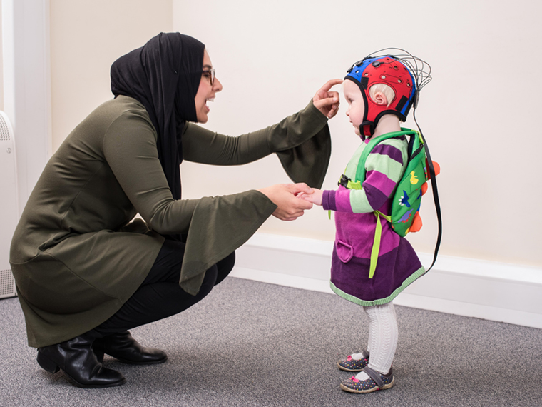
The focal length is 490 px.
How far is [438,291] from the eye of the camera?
7.30ft

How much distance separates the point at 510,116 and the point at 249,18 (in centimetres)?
143

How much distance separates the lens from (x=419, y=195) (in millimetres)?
1478

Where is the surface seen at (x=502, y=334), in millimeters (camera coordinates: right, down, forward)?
(938, 530, 1989)

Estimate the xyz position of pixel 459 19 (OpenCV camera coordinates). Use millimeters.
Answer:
(837, -815, 2180)

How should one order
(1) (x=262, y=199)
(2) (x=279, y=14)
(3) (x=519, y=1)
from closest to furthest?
(1) (x=262, y=199), (3) (x=519, y=1), (2) (x=279, y=14)

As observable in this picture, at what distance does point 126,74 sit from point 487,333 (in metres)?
1.67

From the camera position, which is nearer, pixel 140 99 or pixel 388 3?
pixel 140 99

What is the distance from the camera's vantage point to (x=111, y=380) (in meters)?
1.48

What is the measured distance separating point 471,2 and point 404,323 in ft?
4.67

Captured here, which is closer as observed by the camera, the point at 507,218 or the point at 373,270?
the point at 373,270

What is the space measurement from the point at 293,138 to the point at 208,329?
832 millimetres

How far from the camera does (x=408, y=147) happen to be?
1.45 m

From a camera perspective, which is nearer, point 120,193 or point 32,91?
point 120,193

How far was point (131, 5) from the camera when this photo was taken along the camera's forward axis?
2722 millimetres

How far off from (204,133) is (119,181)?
1.68 feet

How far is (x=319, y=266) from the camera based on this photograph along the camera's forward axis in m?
2.49

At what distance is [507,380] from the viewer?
1585 mm

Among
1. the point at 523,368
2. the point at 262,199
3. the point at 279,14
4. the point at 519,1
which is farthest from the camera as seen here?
the point at 279,14

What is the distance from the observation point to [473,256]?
227 centimetres

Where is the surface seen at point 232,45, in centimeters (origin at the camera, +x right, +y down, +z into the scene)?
(-21, -88, 276)

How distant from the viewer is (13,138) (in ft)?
7.10

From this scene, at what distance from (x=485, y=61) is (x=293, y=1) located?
3.31 feet
